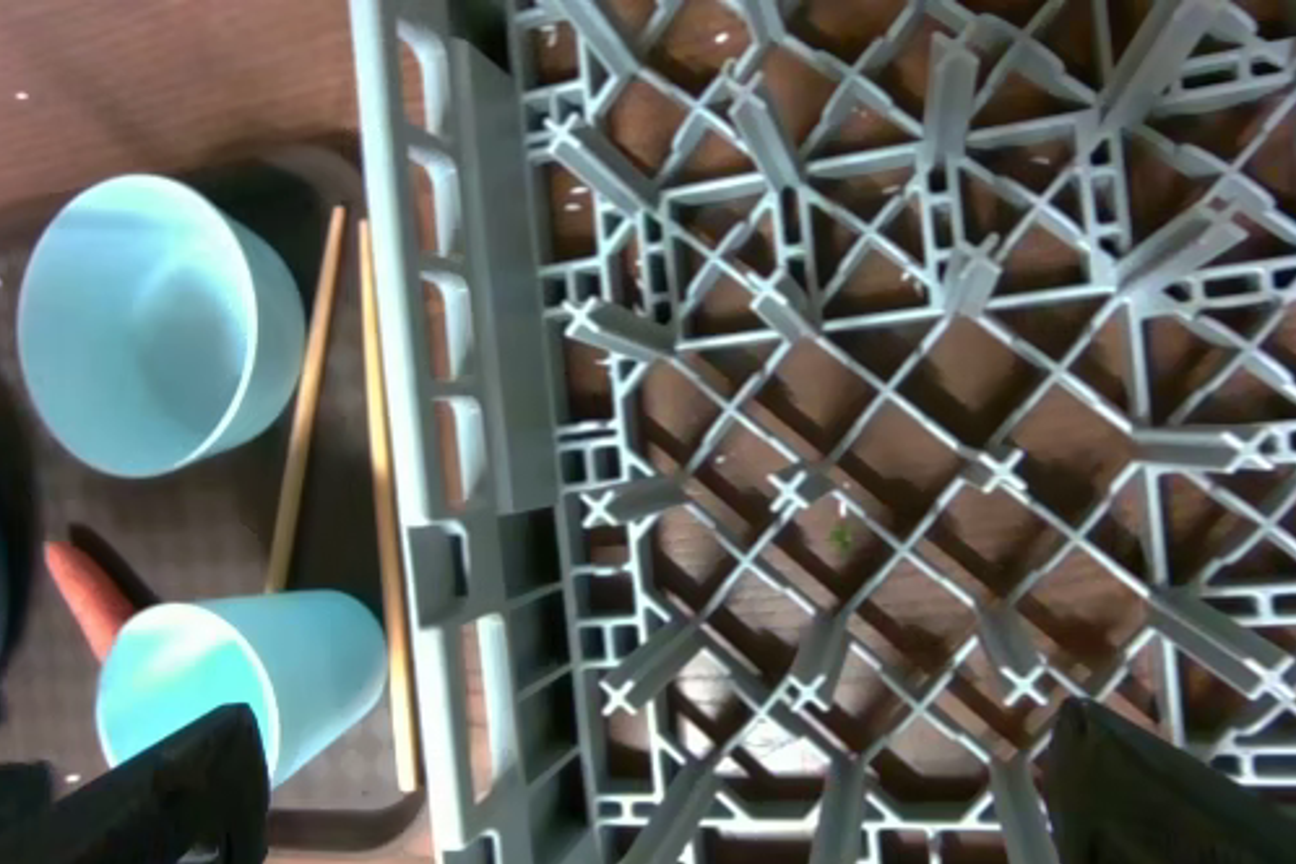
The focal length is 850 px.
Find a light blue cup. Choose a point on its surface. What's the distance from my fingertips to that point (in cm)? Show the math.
Where the fingertips would meet: at (664, 774), depth ≈ 9.5 cm
Light blue cup: at (162, 310), depth ≈ 37.6 cm
Forward = object depth − fingertip depth = 37.6 − 9.5 = 28.1 cm
Right of the fingertips ≈ -22.6 cm
Down from the fingertips ≈ -10.4 cm
Distance = √(forward² + right² + down²) = √(28.1² + (-22.6)² + (-10.4)²) = 37.5 cm
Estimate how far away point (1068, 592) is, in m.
0.284
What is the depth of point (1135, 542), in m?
0.274
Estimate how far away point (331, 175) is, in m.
0.356
